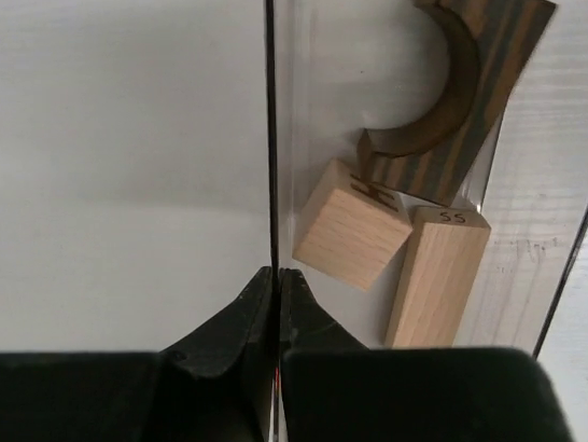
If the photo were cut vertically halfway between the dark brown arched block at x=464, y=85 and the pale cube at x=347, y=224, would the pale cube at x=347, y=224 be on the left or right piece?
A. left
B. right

A.

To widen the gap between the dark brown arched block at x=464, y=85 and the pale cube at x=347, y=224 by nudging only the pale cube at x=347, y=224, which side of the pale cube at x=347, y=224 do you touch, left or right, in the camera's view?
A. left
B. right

B.

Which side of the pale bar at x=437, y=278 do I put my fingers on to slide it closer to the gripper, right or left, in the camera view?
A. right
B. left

A.

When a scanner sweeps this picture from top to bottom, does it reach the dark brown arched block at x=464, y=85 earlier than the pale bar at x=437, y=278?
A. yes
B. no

A.

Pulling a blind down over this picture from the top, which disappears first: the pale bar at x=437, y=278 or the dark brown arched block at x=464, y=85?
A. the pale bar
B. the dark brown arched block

B.

